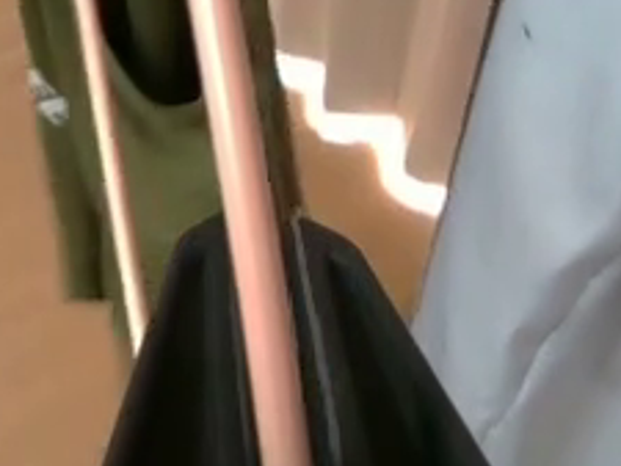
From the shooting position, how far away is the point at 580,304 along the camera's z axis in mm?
438

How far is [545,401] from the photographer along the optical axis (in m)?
0.504

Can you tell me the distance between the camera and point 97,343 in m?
1.213

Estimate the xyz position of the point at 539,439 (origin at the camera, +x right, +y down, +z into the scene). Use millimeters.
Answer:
(135, 124, 549)

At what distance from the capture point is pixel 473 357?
476 millimetres

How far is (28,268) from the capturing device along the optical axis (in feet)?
4.182

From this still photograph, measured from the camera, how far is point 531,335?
446 mm

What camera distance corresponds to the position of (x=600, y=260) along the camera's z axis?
401mm

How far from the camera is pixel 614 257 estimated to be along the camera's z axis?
407 millimetres

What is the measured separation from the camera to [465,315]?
46.8cm
